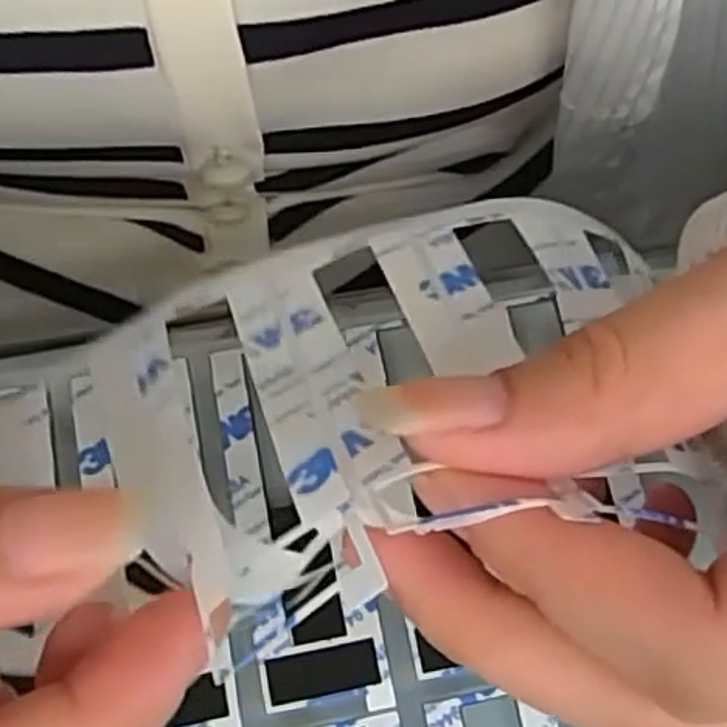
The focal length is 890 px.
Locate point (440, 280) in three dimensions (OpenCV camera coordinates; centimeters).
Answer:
(1.5, -1.4, 16.8)

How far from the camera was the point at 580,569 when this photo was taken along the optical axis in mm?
104

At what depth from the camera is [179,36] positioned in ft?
0.775

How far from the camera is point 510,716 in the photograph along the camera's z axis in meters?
0.178

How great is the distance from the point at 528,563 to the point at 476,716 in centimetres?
8.7

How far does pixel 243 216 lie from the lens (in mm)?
308

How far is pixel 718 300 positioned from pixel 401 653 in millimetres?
107

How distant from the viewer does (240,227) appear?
31.0cm

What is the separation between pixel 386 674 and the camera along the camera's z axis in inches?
7.22

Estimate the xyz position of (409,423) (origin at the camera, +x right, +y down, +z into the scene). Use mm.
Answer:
(6, 8, 114)

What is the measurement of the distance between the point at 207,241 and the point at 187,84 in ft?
0.257

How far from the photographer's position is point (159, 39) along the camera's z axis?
237mm

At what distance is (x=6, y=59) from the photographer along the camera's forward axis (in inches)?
9.52

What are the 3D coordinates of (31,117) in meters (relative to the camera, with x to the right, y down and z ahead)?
(-0.083, -0.059, 0.256)

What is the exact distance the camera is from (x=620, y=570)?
102 millimetres
